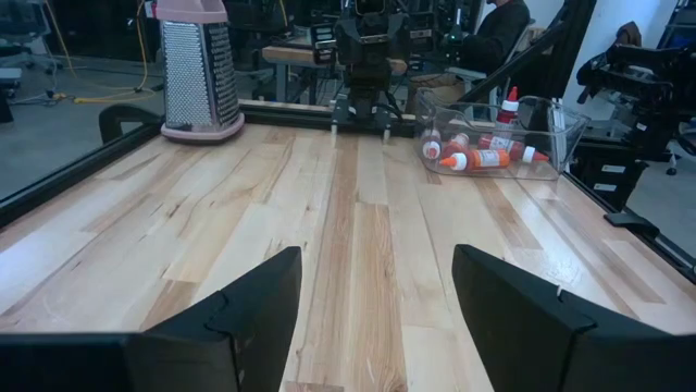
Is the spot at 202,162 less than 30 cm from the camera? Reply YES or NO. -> NO
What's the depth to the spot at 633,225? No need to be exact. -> 46 cm
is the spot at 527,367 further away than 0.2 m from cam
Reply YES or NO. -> NO
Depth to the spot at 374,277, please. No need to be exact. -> 34 cm
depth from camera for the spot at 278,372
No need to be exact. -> 8 cm
